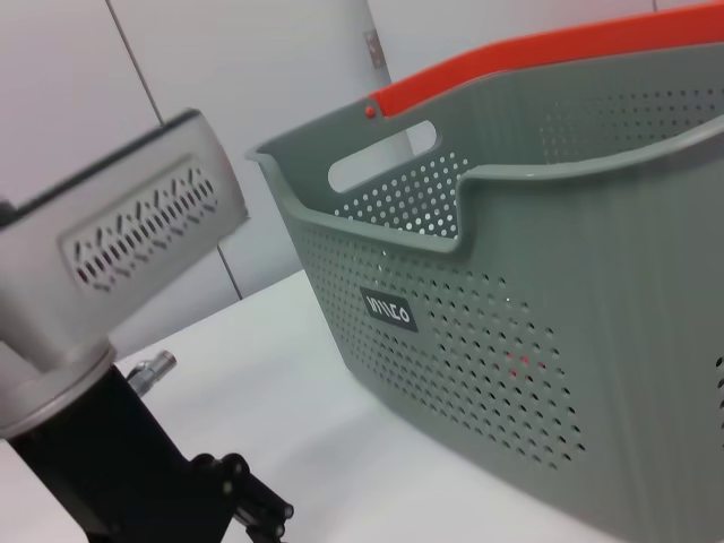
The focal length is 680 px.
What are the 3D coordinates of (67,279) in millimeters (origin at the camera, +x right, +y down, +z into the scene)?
(-111, 2, 254)

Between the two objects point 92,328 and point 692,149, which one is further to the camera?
point 92,328

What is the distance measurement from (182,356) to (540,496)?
0.441 meters

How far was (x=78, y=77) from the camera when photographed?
711 mm

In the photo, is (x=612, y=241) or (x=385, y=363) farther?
(x=385, y=363)

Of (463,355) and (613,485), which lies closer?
(613,485)

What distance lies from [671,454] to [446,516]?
0.470ft

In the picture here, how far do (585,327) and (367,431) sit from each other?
0.246 m

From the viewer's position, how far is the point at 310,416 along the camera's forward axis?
51.9 centimetres

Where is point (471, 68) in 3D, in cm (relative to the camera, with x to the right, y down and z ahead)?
(8.6, -17.3, 57.5)

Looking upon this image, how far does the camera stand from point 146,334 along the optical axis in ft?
2.615

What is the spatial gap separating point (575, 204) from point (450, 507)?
8.57 inches

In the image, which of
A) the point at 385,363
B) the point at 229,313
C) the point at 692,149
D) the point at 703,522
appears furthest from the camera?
the point at 229,313

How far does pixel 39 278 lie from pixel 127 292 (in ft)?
0.109

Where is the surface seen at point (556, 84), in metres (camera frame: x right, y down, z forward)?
(0.145, -0.148, 0.534)

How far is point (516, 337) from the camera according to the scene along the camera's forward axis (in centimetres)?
30.3

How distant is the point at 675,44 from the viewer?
446 mm

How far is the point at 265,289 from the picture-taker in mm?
803

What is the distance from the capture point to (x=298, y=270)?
85.7 centimetres

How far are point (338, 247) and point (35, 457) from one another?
0.201 metres

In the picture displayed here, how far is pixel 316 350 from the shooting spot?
2.019 ft

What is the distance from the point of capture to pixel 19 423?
0.260 m

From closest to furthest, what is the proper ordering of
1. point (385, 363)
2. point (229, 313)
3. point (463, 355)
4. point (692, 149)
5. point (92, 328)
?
point (692, 149)
point (92, 328)
point (463, 355)
point (385, 363)
point (229, 313)
